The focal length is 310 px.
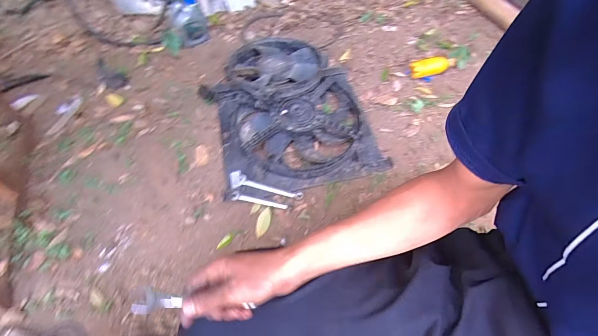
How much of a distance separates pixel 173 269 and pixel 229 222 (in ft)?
0.550

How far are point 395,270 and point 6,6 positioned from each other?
162.4 centimetres

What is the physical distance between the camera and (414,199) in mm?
369

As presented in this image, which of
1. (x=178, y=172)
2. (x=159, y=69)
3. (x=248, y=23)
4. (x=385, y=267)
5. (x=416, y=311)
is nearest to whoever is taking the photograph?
(x=416, y=311)

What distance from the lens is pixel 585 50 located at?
176 mm

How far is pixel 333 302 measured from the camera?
1.241 ft

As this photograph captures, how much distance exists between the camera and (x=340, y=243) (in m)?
0.362

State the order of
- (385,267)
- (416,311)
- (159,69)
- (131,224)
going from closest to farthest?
(416,311)
(385,267)
(131,224)
(159,69)

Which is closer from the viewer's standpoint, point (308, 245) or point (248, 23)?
point (308, 245)

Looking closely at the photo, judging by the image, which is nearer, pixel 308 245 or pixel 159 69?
pixel 308 245

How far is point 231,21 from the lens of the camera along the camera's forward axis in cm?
129.6

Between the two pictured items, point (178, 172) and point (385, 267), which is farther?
point (178, 172)

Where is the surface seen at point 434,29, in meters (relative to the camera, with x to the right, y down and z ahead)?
(0.575, -0.587, 1.297)

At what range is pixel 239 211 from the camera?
0.803m

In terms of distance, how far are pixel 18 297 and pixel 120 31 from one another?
1010mm

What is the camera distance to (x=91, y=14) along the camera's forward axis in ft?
4.093

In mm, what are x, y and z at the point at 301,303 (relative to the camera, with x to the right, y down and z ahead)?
(3, 171, 385)

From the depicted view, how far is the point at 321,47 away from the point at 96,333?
1.121m

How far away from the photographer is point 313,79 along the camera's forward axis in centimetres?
94.5

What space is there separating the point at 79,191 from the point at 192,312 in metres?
0.672

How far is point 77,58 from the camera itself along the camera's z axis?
111.9 cm

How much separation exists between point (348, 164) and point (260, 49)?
0.535 meters

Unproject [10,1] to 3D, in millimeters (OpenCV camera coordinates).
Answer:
(-1099, -637, 1166)
